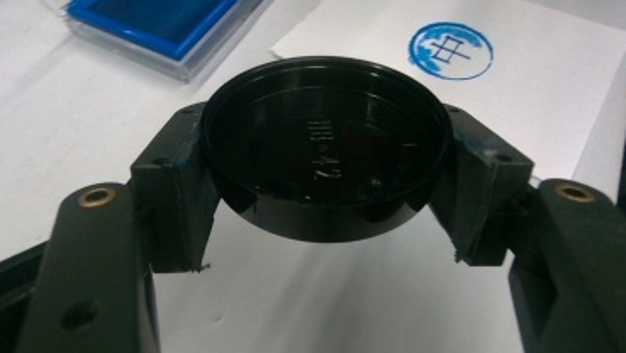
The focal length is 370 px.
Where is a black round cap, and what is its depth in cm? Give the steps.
Location: (324, 143)
Edges: (202, 149), (450, 149)
Apparent size = 450 - 202 = 248 px
True size: about 5.4 cm
Depth = focal length * true size / apparent size = 370 * 5.4 / 248 = 8.1 cm
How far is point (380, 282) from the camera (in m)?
0.130
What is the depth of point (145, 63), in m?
0.193
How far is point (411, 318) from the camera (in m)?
0.123
